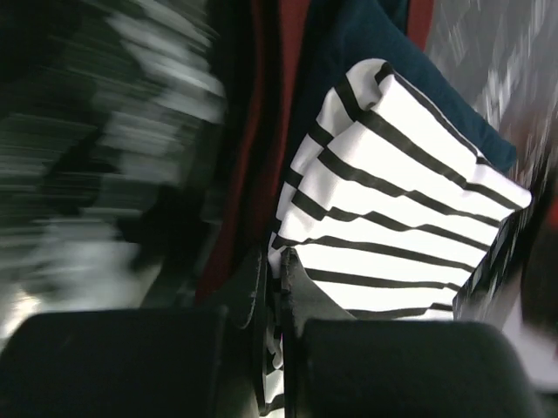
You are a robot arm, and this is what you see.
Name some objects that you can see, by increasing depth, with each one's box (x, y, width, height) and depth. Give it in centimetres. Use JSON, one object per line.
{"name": "dark red cloth", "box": [242, 0, 68, 247], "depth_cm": 13.3}
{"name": "dark red cloth", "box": [195, 0, 71, 302], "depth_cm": 14.0}
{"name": "navy blue cloth", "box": [285, 0, 231, 172], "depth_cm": 14.6}
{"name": "dark red cloth", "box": [407, 0, 27, 51], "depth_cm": 18.6}

